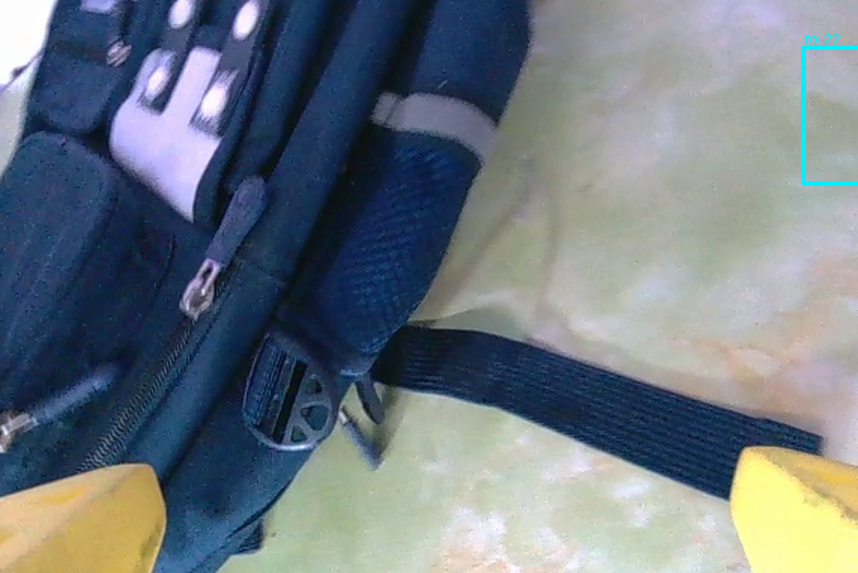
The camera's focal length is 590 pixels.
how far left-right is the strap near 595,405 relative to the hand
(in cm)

right 5

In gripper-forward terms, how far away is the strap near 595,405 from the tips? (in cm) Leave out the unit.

8

